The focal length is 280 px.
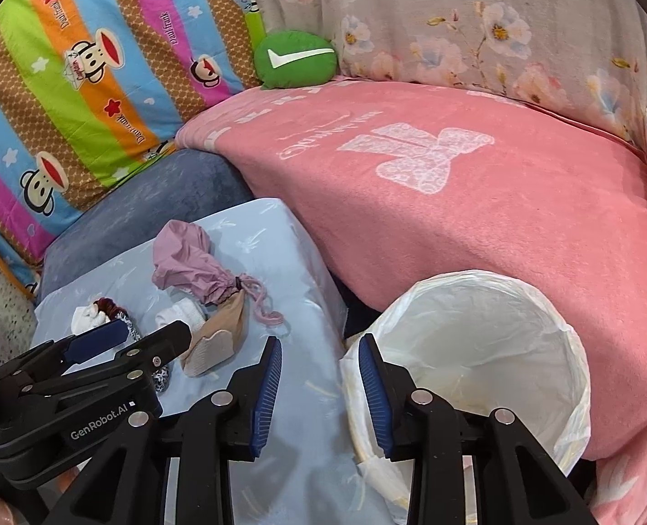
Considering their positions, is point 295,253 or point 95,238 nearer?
point 295,253

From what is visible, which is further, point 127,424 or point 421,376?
point 421,376

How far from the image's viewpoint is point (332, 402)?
8.90 inches

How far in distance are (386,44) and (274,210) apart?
834 millimetres

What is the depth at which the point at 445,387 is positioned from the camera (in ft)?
1.256

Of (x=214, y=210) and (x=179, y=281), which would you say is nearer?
(x=179, y=281)

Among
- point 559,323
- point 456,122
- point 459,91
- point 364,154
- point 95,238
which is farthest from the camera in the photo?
point 459,91

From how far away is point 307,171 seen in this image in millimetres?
461

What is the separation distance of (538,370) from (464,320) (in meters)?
0.120

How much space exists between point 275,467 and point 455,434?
196 mm

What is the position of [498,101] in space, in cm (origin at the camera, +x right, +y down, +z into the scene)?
(50.7, -47.7, 60.3)

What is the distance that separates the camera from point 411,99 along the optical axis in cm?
65.4

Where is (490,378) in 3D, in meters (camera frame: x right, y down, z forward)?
(0.246, 0.166, 0.336)

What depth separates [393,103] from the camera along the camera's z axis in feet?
2.109

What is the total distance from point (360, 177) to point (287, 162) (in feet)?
0.543

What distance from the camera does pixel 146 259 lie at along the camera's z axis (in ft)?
1.438

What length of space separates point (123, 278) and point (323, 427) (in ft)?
1.403

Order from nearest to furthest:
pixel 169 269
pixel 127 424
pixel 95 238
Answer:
pixel 127 424 < pixel 169 269 < pixel 95 238

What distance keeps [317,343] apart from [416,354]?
0.160 metres

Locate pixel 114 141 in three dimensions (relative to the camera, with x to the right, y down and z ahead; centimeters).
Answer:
(-72.5, -43.8, 72.0)

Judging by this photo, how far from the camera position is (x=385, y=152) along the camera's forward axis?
43.5 centimetres

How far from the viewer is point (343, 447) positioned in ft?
0.642

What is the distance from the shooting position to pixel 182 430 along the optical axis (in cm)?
6.5
